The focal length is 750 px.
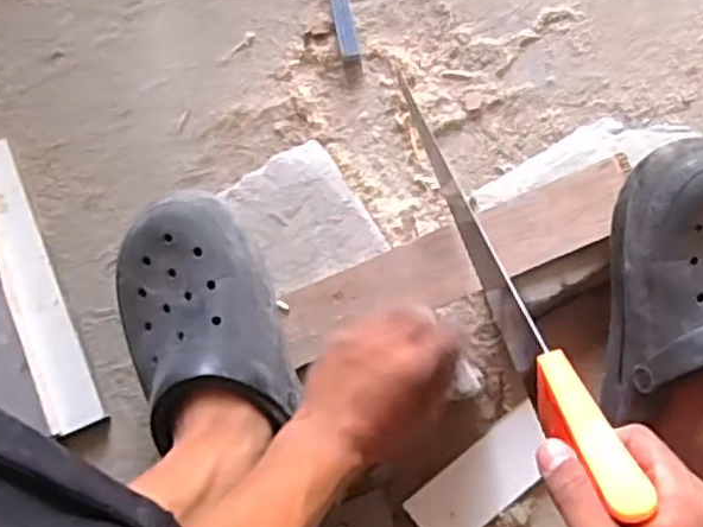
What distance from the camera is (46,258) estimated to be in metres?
0.703

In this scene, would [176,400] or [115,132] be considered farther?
[115,132]

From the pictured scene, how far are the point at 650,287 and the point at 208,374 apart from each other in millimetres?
318

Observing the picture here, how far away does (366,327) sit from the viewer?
21.19 inches

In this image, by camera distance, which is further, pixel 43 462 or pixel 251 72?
pixel 251 72

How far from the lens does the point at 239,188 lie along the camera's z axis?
62.6cm

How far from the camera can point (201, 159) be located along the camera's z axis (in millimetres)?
700

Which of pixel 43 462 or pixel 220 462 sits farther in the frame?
pixel 220 462

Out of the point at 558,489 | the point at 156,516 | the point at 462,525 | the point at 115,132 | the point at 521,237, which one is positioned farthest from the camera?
the point at 115,132

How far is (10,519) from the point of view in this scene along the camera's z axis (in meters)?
0.398

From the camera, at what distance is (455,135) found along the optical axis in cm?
68.6

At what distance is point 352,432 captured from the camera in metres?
0.488

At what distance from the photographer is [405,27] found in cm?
69.8

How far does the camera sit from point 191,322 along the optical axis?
1.776 ft

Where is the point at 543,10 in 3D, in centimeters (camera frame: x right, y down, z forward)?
(18.4, -24.3, 68.8)

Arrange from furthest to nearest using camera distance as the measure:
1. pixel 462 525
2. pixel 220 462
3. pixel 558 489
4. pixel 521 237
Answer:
pixel 462 525 > pixel 521 237 > pixel 220 462 > pixel 558 489

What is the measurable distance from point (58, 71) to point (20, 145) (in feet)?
0.256

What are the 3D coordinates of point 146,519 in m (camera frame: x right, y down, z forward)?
(-0.109, 0.136, 0.423)

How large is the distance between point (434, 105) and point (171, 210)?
0.271 metres

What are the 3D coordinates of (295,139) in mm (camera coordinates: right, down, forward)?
(-52, -117, 697)

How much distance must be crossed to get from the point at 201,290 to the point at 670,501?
0.335m

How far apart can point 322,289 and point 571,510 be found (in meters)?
0.295

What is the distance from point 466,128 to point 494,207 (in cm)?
11.9
